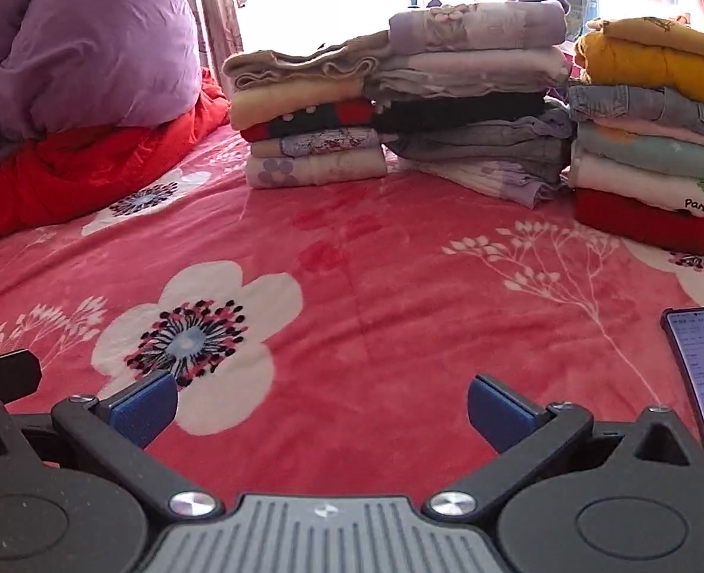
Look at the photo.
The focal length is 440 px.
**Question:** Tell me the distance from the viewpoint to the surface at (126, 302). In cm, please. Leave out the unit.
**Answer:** 44.2

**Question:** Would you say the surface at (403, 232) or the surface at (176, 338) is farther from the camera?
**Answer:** surface at (403, 232)

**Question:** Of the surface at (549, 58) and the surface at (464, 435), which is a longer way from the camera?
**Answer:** surface at (549, 58)

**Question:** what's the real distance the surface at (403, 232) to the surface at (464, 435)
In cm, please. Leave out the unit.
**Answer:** 25.9

